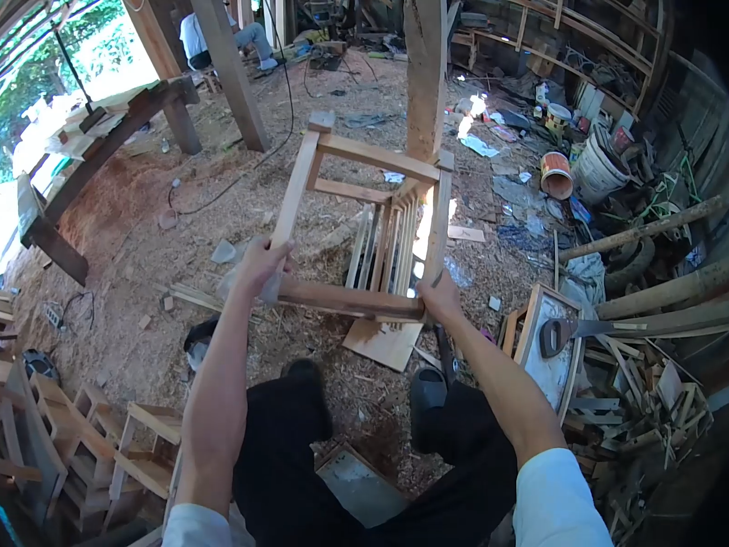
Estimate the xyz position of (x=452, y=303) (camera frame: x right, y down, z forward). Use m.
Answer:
(0.150, 0.051, 0.460)

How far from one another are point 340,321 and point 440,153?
0.548m

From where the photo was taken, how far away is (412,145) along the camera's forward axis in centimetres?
85.0

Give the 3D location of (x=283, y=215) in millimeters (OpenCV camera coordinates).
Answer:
(-144, -104, 483)

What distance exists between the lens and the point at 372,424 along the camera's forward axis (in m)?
0.711

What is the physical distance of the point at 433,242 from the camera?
54.8cm

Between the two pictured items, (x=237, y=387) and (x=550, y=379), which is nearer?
(x=237, y=387)

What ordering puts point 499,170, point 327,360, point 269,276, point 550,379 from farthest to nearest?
point 499,170 → point 327,360 → point 550,379 → point 269,276

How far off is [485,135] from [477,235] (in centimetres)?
80.3

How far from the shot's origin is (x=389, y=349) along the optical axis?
80.6 centimetres

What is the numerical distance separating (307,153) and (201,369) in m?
0.426

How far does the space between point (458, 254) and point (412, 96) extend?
0.578 meters

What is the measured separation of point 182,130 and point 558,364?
1829 millimetres

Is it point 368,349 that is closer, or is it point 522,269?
point 368,349

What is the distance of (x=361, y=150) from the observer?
0.545 m

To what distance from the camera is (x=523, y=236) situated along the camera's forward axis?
1053 mm

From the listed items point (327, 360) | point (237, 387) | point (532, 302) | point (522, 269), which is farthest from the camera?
point (522, 269)

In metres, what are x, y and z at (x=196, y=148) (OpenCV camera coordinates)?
(-0.876, -0.672, 1.187)

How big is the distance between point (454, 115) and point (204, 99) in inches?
79.32

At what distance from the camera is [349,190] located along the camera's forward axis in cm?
84.9

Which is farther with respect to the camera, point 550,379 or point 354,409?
point 354,409

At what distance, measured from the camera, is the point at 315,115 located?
0.501m

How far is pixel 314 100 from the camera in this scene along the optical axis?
1.602 m
